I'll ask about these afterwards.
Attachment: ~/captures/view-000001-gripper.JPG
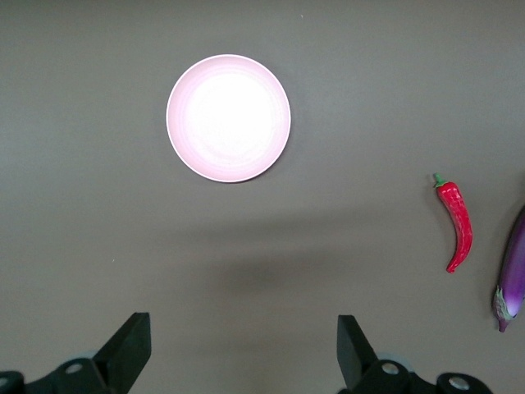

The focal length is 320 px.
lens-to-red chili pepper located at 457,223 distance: 53 cm
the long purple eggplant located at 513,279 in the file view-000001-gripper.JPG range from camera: 53 cm
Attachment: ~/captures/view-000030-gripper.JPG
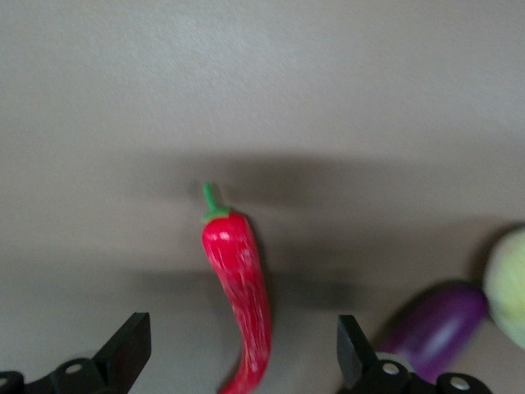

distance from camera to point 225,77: 18 cm
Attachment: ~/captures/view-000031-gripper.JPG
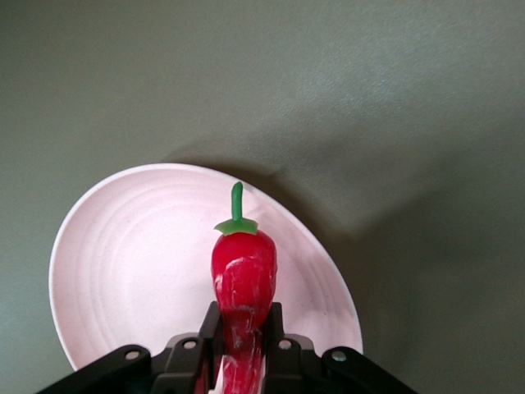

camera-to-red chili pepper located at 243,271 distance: 13 cm
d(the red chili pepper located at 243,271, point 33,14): 21 cm
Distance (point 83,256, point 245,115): 14 cm
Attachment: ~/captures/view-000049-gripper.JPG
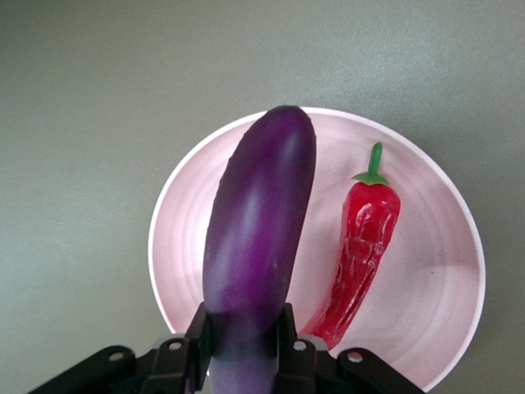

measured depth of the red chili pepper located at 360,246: 17 cm
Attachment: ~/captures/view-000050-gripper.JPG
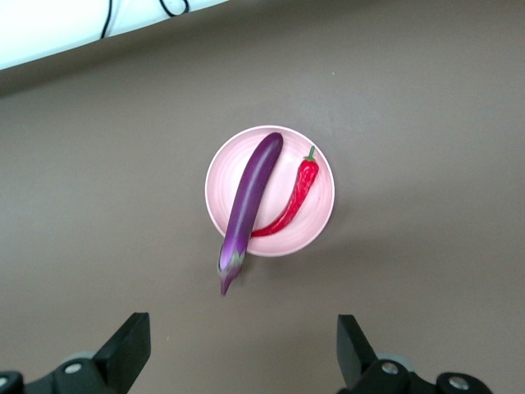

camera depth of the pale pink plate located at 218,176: 50 cm
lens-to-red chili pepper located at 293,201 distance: 48 cm
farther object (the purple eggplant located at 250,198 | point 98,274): Point 98,274
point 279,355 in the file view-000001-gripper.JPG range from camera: 58 cm
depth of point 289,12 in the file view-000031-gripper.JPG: 15 cm
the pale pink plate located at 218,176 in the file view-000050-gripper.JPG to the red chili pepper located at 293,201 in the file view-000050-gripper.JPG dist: 12 cm
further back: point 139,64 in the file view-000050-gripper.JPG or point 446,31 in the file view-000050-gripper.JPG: Point 139,64 in the file view-000050-gripper.JPG
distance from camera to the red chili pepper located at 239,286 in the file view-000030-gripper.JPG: 20 cm
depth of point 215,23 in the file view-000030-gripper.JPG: 18 cm
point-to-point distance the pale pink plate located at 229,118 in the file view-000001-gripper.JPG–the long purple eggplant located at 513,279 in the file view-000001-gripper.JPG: 54 cm
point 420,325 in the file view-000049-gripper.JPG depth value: 19 cm
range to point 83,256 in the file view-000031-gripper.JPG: 20 cm
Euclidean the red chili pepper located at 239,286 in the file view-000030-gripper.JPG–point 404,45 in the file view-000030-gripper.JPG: 17 cm
